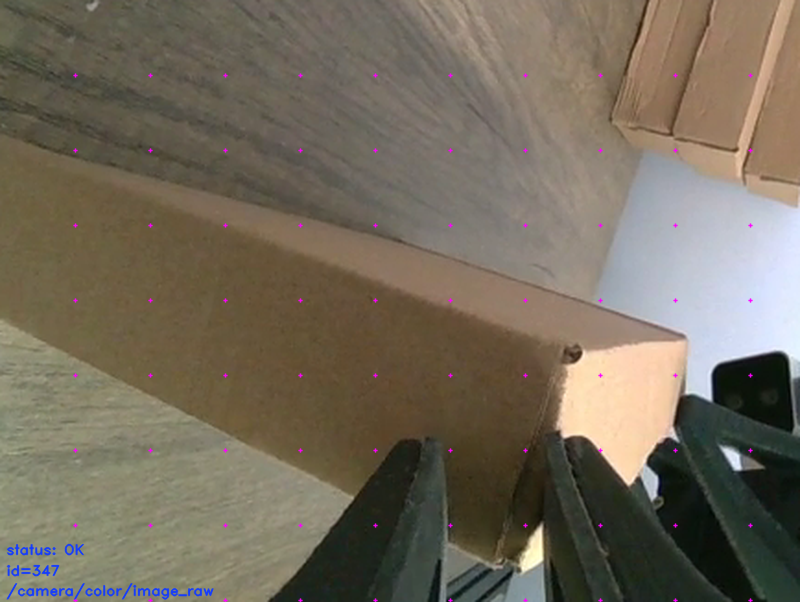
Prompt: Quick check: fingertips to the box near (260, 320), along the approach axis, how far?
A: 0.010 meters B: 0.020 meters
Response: B

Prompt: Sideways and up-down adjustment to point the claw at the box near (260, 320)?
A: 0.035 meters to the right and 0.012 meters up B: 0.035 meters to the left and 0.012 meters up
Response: B

